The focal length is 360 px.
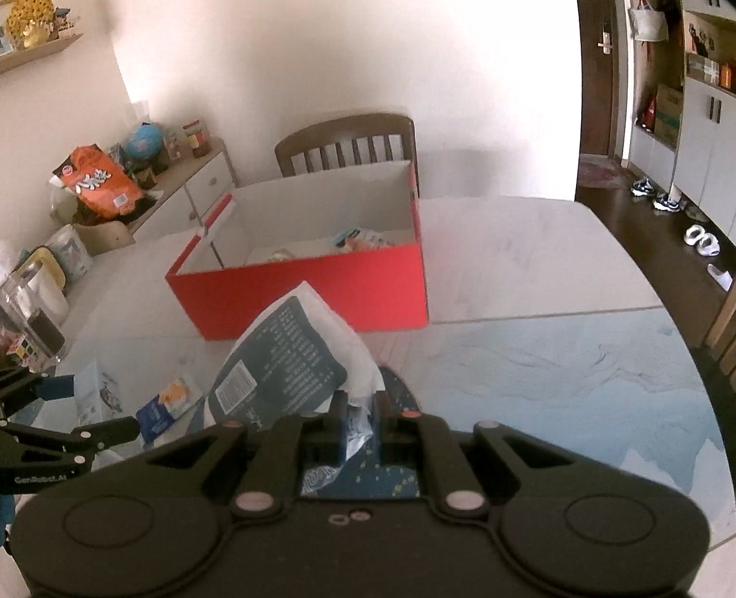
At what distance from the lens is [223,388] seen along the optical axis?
18.1cm

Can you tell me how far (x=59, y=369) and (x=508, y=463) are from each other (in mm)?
681

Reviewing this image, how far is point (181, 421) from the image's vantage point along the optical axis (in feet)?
1.090

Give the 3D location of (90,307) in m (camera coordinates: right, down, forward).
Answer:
(-0.554, 0.011, 0.555)

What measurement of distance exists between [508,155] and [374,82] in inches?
20.53

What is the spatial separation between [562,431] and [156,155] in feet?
4.754

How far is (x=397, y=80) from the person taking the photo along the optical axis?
988 mm

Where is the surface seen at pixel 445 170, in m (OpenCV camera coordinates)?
(0.277, -0.459, 1.191)

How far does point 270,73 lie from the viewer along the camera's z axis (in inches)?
38.99

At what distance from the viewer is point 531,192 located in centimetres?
120.3

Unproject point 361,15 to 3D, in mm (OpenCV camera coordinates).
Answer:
(-17, -877, 841)

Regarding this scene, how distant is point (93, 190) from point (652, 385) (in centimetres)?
111.8

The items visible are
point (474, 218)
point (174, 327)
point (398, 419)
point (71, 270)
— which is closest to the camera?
point (398, 419)

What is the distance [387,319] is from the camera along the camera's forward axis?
372mm

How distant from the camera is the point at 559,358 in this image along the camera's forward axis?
12.48 inches

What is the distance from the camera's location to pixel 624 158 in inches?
87.86

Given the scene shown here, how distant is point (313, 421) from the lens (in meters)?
0.094

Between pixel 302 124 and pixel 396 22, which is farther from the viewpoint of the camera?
pixel 302 124

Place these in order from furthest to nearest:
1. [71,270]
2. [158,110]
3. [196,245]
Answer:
[158,110] → [71,270] → [196,245]

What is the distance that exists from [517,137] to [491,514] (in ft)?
4.199

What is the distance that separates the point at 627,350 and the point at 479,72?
1.006 metres

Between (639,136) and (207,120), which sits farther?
(639,136)
